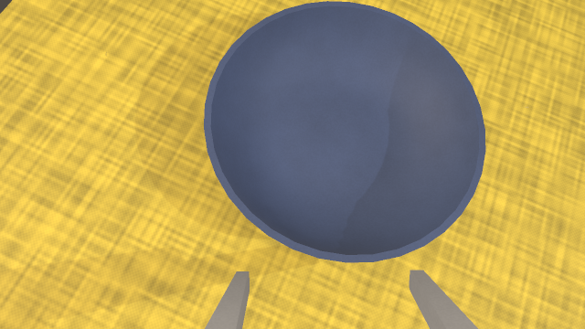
Q1. Which of point (518, 276) or point (554, 15) is the shorter distance from the camera?
A1. point (518, 276)

Q2. How much distance lies between the bowl at (345, 132) and point (483, 0), point to point? [mm]
A2. 132

Q3. Is it the bowl at (345, 132) or point (483, 0) that's closer to the camera?
A3. bowl at (345, 132)

Q4. Can you tell how far point (152, 178) is from the camera? [mm]
A4. 185

Q5. Point (152, 178) to point (518, 276), how far? [mm]
A5. 184

Q6. Checking: how far is point (283, 170) from my camera right now? [mm]
A6. 188

